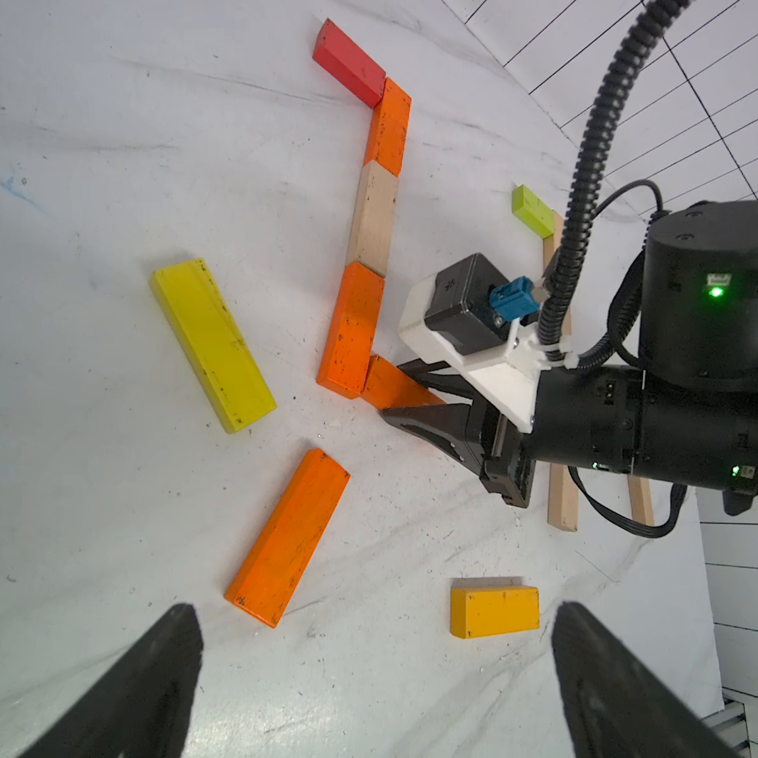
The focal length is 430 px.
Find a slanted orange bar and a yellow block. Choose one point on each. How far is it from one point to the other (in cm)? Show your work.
Slanted orange bar: pixel (267, 580), depth ≈ 22.2 cm
Yellow block: pixel (183, 285), depth ≈ 22.3 cm
Difference across the image ≈ 15.0 cm
Depth difference = 22.3 - 22.2 = 0.1 cm
Straight-line distance = √(difference across the image² + depth difference²) = √(15.0² + 0.1²) = 15.0 cm
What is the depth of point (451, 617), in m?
0.311
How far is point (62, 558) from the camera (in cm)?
18.4
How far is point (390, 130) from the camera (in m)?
0.351
